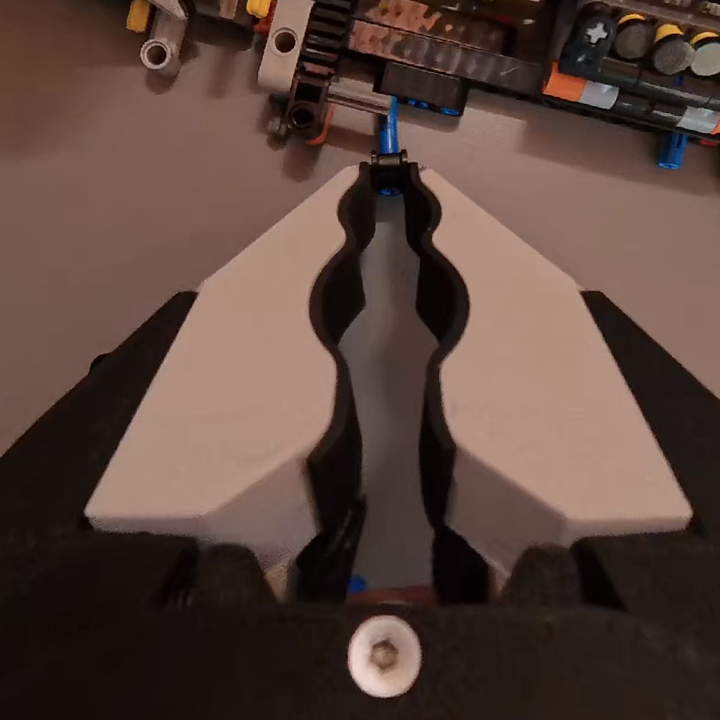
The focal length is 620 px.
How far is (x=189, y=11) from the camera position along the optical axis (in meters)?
0.134

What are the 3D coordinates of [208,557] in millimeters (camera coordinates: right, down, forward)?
(-14, 18, 66)

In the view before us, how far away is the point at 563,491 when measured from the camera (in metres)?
0.070

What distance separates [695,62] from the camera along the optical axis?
0.113 meters

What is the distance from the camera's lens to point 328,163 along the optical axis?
149 millimetres

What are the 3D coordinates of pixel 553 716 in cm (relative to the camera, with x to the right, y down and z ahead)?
(1.5, 2.5, 5.2)

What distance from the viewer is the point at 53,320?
157 mm

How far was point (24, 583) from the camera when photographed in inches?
2.57

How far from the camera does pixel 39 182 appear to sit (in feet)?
0.500

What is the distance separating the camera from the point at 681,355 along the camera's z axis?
0.498 feet

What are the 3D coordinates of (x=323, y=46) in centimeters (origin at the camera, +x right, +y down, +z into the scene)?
(-0.9, -7.3, 13.1)

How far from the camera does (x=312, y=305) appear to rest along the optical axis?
0.092m
